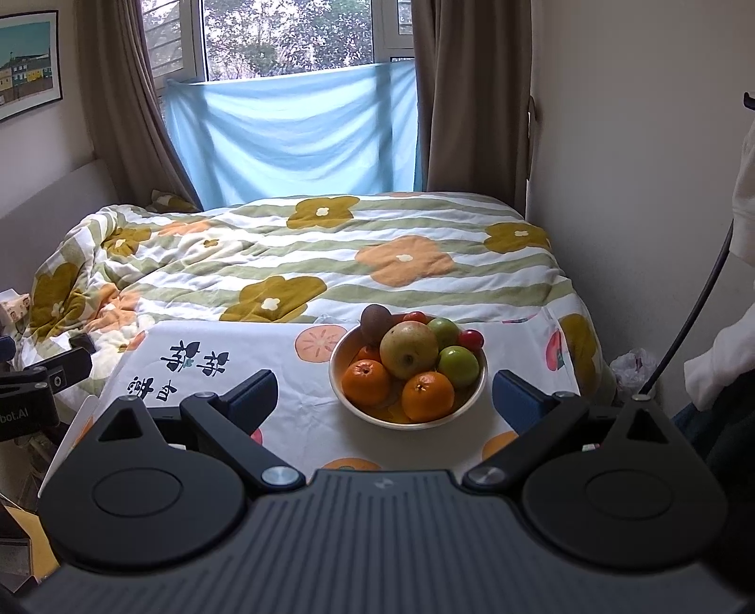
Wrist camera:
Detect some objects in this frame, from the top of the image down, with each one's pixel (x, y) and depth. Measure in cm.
1. brown curtain: [473, 57], 119.8 cm
2. light blue cloth: [353, 130], 158.4 cm
3. floral striped blanket: [123, 270], 103.4 cm
4. dark brown fruit: [376, 320], 47.1 cm
5. green fruit: [446, 332], 45.8 cm
6. red fruit: [472, 340], 44.0 cm
7. green fruit: [409, 349], 41.1 cm
8. orange fruit: [367, 352], 46.0 cm
9. green fruit: [457, 363], 41.0 cm
10. clear plastic bag: [631, 370], 74.1 cm
11. orange fruit: [367, 382], 40.2 cm
12. orange fruit: [427, 396], 37.2 cm
13. white bowl: [390, 415], 40.1 cm

